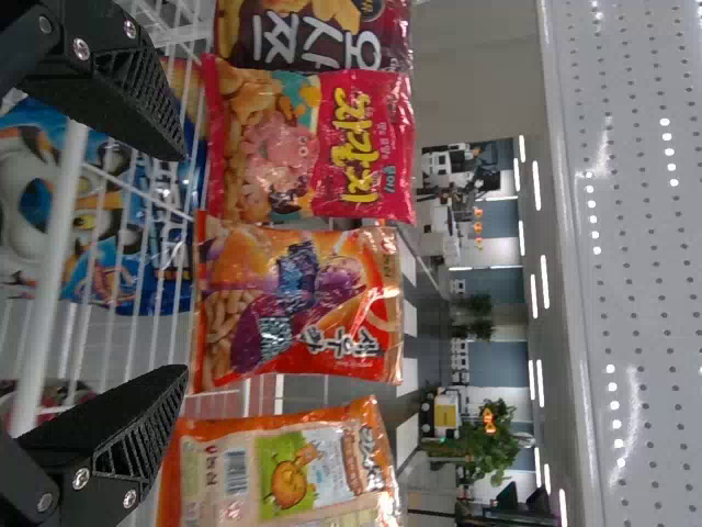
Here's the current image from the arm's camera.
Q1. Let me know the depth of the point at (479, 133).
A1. about 2284 mm

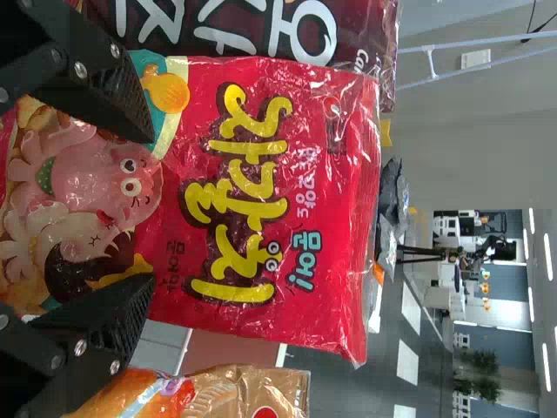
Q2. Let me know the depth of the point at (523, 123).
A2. about 1397 mm

